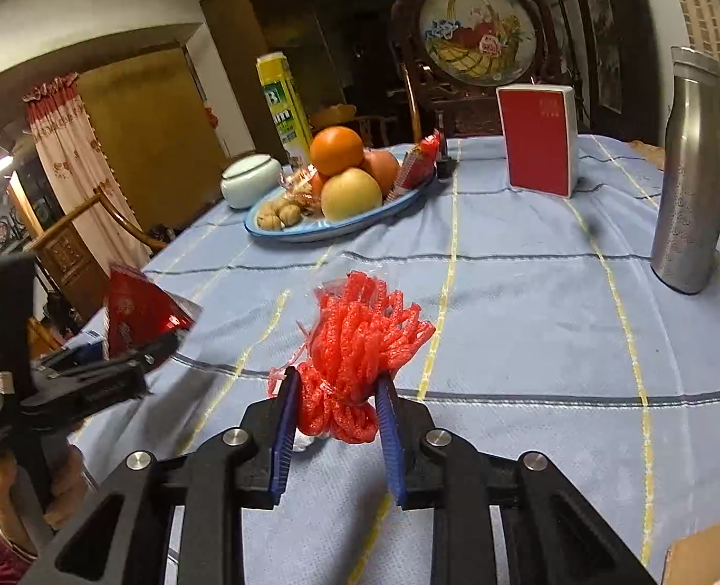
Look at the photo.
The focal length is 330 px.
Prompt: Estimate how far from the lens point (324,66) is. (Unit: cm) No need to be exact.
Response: roughly 264 centimeters

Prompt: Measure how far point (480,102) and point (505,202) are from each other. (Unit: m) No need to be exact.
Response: roughly 0.20 meters

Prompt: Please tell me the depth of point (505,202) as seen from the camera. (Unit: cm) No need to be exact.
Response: roughly 38 centimeters

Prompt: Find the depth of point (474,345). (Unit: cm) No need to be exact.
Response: roughly 22 centimeters

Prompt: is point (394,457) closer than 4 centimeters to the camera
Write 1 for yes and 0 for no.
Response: 0

